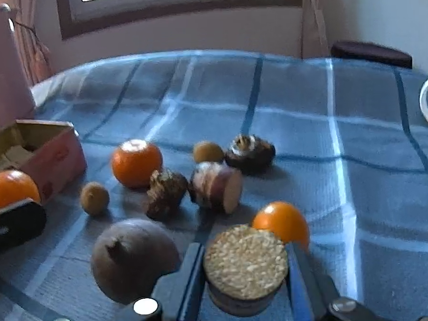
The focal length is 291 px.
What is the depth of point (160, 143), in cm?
30.7
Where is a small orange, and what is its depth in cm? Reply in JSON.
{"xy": [280, 222], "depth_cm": 17.2}
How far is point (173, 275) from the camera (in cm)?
9.8
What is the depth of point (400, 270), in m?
0.165
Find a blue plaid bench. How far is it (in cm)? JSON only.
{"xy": [393, 213], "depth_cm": 21.1}
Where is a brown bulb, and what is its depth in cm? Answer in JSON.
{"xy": [134, 265], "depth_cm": 13.1}
